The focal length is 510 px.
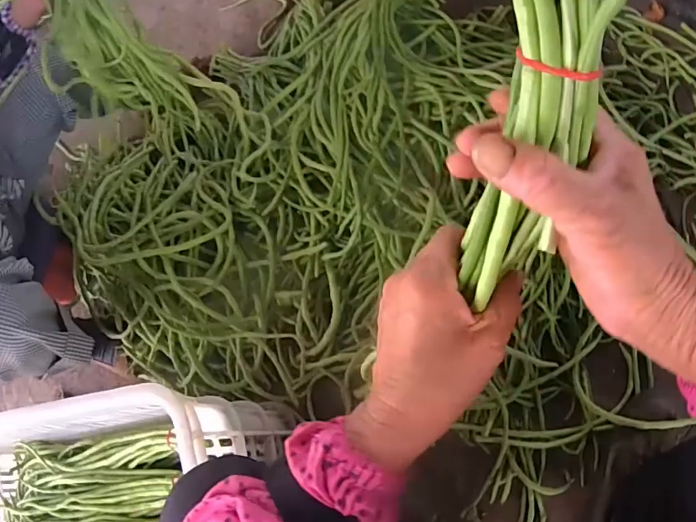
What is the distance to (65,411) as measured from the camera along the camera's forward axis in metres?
0.482

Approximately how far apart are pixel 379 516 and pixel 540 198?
17.5 cm

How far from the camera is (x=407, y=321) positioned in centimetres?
25.5

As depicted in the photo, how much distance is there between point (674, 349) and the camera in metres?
0.187

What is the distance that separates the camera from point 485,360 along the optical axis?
25.3 centimetres

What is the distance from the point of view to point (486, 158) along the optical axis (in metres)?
0.189

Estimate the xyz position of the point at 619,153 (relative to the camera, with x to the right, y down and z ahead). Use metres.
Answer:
(0.119, -0.052, 0.201)

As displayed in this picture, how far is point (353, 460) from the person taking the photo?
0.775 ft

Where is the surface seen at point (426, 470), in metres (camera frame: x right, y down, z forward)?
(0.103, 0.279, 0.634)

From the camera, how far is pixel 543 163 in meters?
0.182

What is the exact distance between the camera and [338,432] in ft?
0.808

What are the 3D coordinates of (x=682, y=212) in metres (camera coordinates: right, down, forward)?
(0.509, -0.091, 0.661)

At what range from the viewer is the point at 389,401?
9.79 inches
